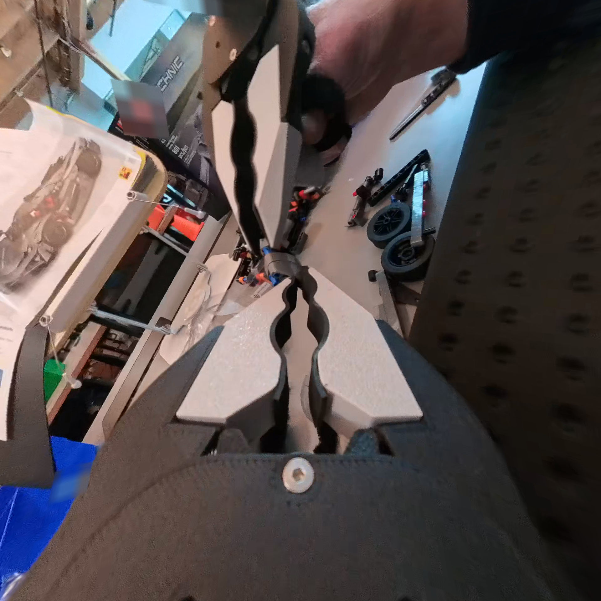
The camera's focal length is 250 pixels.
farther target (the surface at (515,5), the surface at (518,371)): The surface at (515,5).
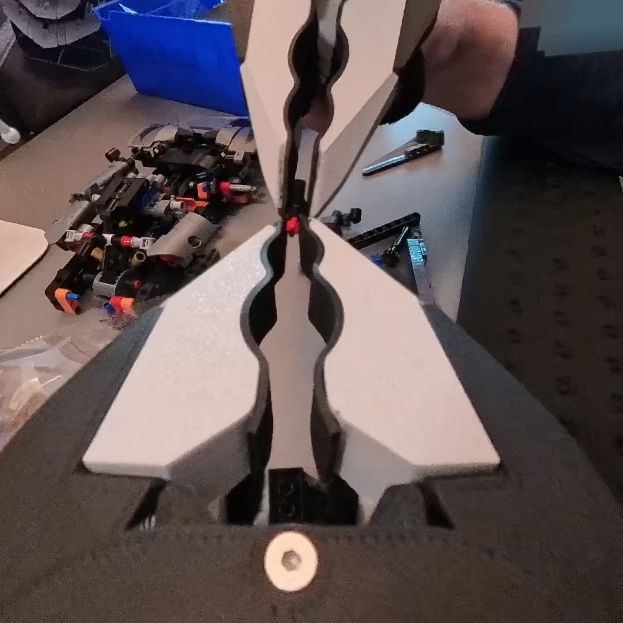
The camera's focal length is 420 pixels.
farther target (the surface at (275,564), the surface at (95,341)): The surface at (95,341).
